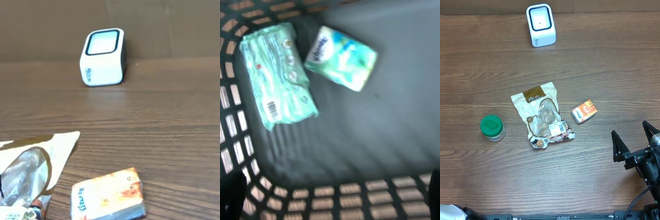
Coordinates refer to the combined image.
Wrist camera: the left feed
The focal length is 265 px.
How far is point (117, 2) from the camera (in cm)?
63.9
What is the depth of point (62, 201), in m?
0.318
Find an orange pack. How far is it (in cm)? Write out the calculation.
Pixel: (110, 197)
Edge pixels: (70, 210), (142, 191)
Apparent span = sqrt((142 - 70)**2 + (210 - 191)**2) = 74 px
Physical span ~ 7.7 cm
Depth = focal length * physical span / apparent span = 265 * 7.7 / 74 = 27.6 cm
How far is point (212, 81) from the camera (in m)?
0.517
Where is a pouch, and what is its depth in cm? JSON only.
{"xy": [24, 173], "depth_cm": 36.4}
